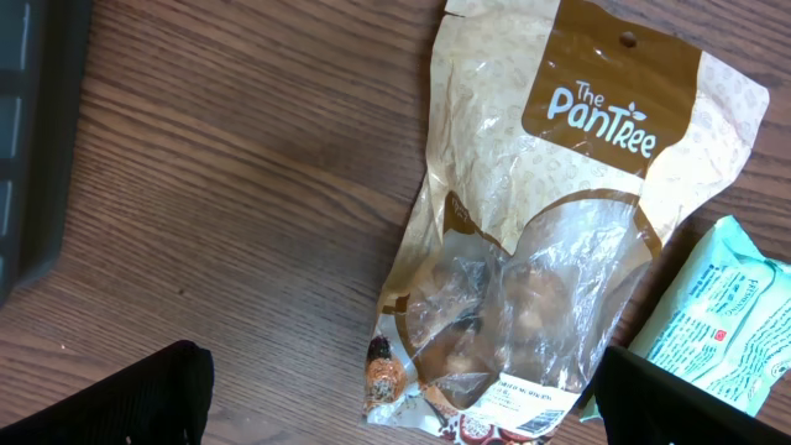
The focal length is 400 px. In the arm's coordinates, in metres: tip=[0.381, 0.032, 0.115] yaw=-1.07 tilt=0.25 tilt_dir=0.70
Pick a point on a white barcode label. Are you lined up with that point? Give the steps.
White barcode label: at (520, 406)
Where the gripper would land: (406, 243)
Error right in the picture ≈ 0.056 m
Error up in the picture ≈ -0.068 m
Picture right, in the arm's axes = (cos(yaw), sin(yaw)) = (cos(-1.07), sin(-1.07)) = (0.480, -0.877)
Picture up, in the arm's axes = (-sin(yaw), cos(yaw)) = (0.877, 0.480)
Move = error right × picture right + error up × picture up = 0.056 × (0.480, -0.877) + (-0.068) × (0.877, 0.480) = (-0.033, -0.082) m
New position = tip + move = (0.381, 0.032) + (-0.033, -0.082) = (0.348, -0.050) m
Length of the move = √((-0.033)² + (-0.082)²) = 0.088 m
Lined up (within 0.02 m)? 0.088 ≥ 0.02, so no
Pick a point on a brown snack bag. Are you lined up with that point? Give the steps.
Brown snack bag: at (597, 121)
Where the gripper would land: (406, 243)
Error right in the picture ≈ 0.077 m
Error up in the picture ≈ 0.061 m
Picture right, in the arm's axes = (cos(yaw), sin(yaw)) = (cos(-1.07), sin(-1.07)) = (0.480, -0.877)
Picture up, in the arm's axes = (-sin(yaw), cos(yaw)) = (0.877, 0.480)
Move = error right × picture right + error up × picture up = 0.077 × (0.480, -0.877) + 0.061 × (0.877, 0.480) = (0.090, -0.038) m
New position = tip + move = (0.381, 0.032) + (0.090, -0.038) = (0.471, -0.006) m
Length of the move = √(0.090² + (-0.038)²) = 0.098 m
Lined up (within 0.02 m)? 0.098 ≥ 0.02, so no
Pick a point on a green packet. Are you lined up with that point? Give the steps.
Green packet: at (714, 334)
Where the gripper would land: (406, 243)
Error right in the picture ≈ 0.148 m
Error up in the picture ≈ -0.035 m
Picture right, in the arm's axes = (cos(yaw), sin(yaw)) = (cos(-1.07), sin(-1.07)) = (0.480, -0.877)
Picture up, in the arm's axes = (-sin(yaw), cos(yaw)) = (0.877, 0.480)
Move = error right × picture right + error up × picture up = 0.148 × (0.480, -0.877) + (-0.035) × (0.877, 0.480) = (0.040, -0.147) m
New position = tip + move = (0.381, 0.032) + (0.040, -0.147) = (0.421, -0.115) m
Length of the move = √(0.040² + (-0.147)²) = 0.152 m
Lined up (within 0.02 m)? 0.152 ≥ 0.02, so no
